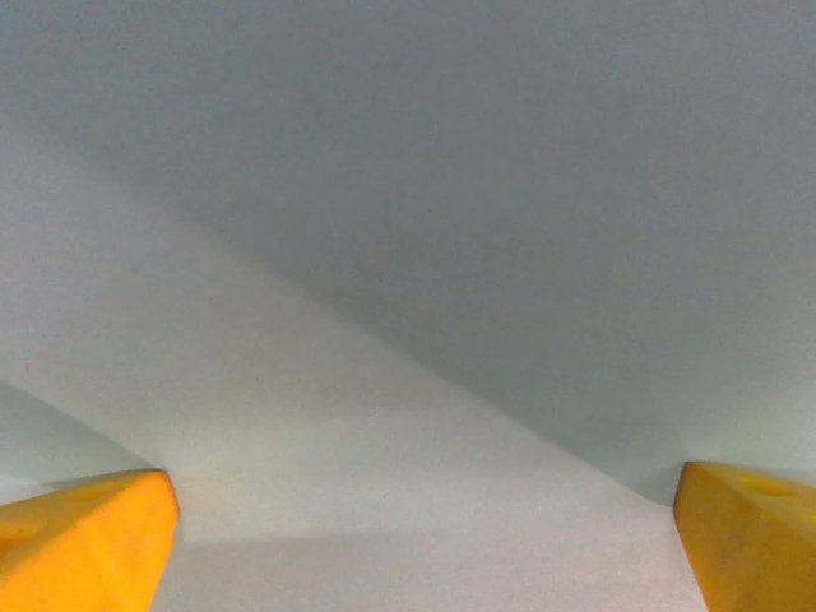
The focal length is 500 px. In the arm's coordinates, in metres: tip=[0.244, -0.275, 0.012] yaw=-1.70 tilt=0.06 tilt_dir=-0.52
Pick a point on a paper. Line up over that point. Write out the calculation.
Paper: pixel (408, 255)
Going straight down, the gripper lands at: (421, 493)
Offset right in the image ≈ -0.002 m
Offset up in the image ≈ 0.047 m
Image right, in the arm's axes = (cos(yaw), sin(yaw)) = (cos(-1.70), sin(-1.70)) = (-0.129, -0.992)
Image up, in the arm's axes = (-sin(yaw), cos(yaw)) = (0.992, -0.129)
Move = offset right × image right + offset up × image up = -0.002 × (-0.129, -0.992) + 0.047 × (0.992, -0.129) = (0.047, -0.004) m
Target = tip + move = (0.244, -0.275) + (0.047, -0.004) = (0.291, -0.279) m
Length of the move = √(0.047² + (-0.004)²) = 0.047 m
Lined up to begin with (within 0.02 m)? 0.047 ≥ 0.02, so no
